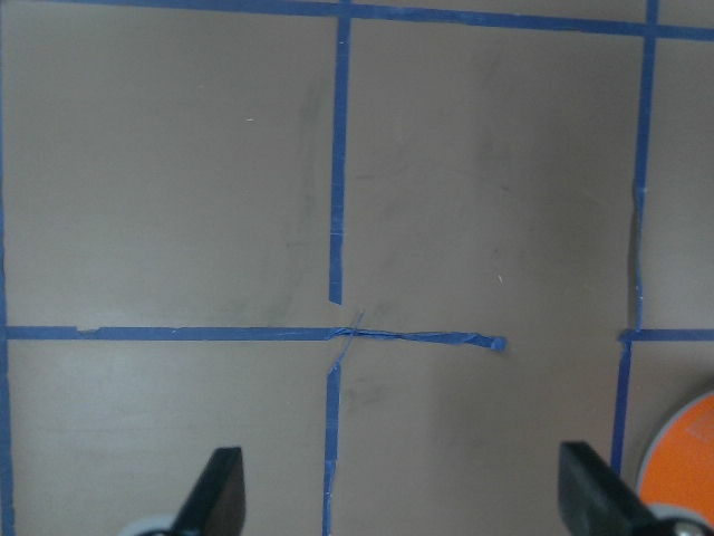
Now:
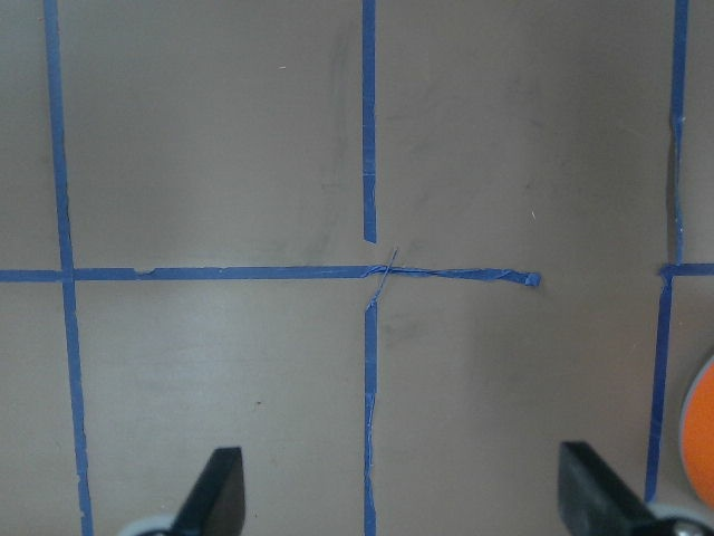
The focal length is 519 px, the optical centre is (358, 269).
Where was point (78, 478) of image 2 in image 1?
out of view
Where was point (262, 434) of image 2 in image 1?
hidden
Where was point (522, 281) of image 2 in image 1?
[488, 346]
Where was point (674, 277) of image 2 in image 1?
[633, 343]
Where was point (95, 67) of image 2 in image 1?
[39, 108]
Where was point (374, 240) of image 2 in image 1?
[339, 302]
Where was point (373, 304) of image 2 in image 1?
[336, 367]
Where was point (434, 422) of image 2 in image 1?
[396, 489]
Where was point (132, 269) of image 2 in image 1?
[74, 328]
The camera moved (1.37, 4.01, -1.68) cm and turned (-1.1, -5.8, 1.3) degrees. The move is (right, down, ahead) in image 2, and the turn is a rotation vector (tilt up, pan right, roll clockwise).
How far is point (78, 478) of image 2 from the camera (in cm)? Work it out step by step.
In image 1: out of view, so can't triangulate
Estimated depth ~ 43.4 cm
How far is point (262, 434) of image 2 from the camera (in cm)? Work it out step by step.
In image 1: hidden, so can't triangulate
Estimated depth ~ 42.8 cm
